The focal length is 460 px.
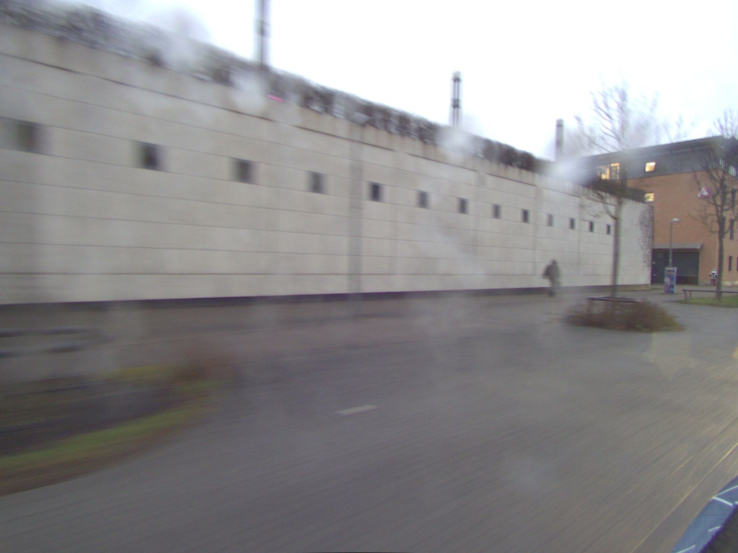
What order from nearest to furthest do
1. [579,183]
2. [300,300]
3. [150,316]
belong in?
[150,316]
[300,300]
[579,183]

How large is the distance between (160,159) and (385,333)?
690 centimetres

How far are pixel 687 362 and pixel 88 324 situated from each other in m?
10.0

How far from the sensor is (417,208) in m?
16.8

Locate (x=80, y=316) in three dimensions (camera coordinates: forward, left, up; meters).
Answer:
(8.98, 5.72, -0.76)

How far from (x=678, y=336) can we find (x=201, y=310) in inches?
410

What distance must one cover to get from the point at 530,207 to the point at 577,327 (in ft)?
40.7

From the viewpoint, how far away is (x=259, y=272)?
12.7 meters

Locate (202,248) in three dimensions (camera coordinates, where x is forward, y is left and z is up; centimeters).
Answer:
(1167, 428, 68)

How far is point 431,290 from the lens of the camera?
1746 centimetres

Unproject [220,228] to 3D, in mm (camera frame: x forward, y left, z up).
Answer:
(11971, 3916, 1214)

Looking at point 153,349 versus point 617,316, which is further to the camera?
point 617,316

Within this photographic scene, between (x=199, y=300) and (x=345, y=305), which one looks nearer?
(x=199, y=300)

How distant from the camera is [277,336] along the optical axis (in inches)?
303

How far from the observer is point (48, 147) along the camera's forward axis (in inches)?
371

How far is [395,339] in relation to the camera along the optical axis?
8.02m

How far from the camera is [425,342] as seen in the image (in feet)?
26.0

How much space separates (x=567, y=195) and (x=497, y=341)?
60.9 feet

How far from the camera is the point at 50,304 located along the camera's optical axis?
31.3 ft

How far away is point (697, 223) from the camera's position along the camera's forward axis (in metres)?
46.1

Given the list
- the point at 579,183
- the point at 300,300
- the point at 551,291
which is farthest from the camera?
the point at 579,183

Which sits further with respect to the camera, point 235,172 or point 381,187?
point 381,187

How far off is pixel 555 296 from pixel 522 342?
42.1 ft
